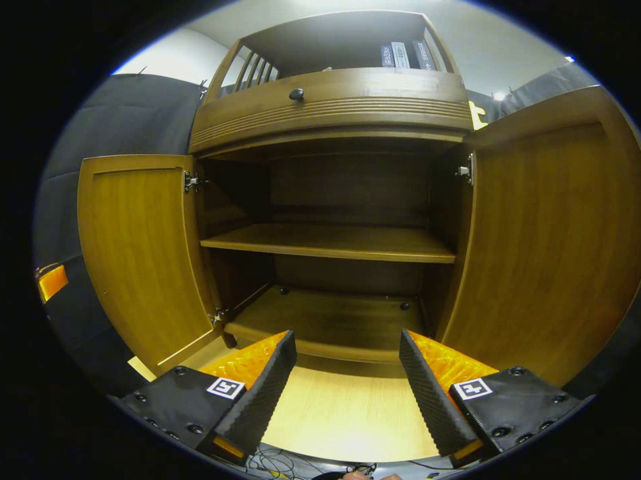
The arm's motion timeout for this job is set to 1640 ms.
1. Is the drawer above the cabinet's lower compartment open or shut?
Shut
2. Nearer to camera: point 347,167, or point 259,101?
point 259,101
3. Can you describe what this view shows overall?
A brown wooden cabinet stands in front of a two-fingered gripper with black and orange parts. Its lower compartment has a shelf across the middle, and there are a few books in the open space at the top. Dark cloth hangs behind it on both sides.
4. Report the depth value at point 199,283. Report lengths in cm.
45.3 cm
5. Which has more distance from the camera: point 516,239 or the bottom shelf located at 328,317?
the bottom shelf located at 328,317
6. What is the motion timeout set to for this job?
1640 ms
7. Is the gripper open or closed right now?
Open
